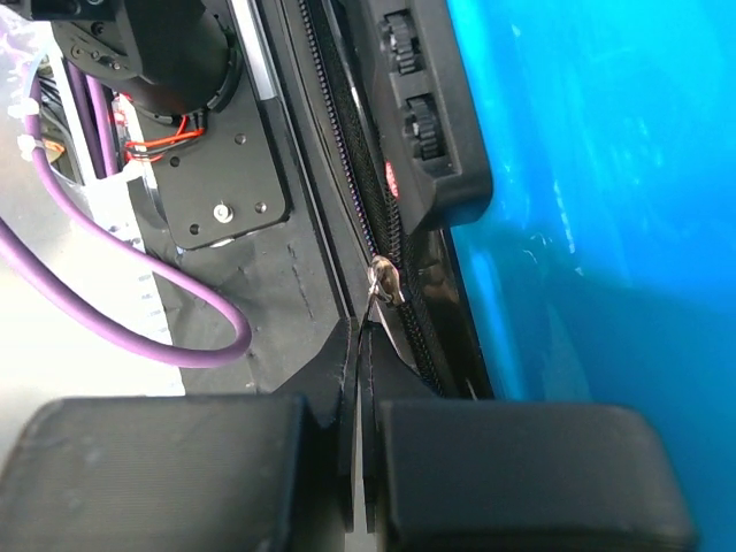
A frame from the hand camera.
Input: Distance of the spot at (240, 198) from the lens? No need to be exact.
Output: Maybe 25 centimeters.
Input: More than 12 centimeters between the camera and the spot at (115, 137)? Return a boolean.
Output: True
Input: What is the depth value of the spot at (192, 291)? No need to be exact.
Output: About 26 centimeters.
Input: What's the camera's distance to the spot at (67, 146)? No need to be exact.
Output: Somewhere near 27 centimeters.
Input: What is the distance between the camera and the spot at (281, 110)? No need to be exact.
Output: 26 centimeters or so.
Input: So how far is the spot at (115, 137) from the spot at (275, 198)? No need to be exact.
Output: I'd say 11 centimeters.
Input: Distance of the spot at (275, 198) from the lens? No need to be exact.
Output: Roughly 25 centimeters from the viewpoint.
